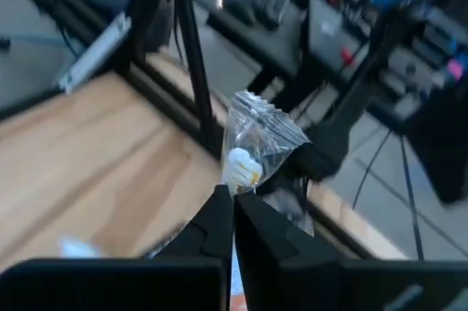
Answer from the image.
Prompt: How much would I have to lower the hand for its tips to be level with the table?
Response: 285 mm

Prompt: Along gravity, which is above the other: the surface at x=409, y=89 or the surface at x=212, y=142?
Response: The surface at x=409, y=89

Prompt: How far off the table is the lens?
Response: 362 mm

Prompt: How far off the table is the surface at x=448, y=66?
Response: 345 mm

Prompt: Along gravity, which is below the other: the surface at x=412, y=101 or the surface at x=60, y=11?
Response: The surface at x=60, y=11

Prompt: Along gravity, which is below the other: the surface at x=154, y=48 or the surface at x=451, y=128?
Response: The surface at x=154, y=48

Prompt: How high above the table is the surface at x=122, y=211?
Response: 0 mm

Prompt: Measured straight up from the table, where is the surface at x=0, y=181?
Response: 0 mm

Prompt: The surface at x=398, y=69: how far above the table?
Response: 326 mm

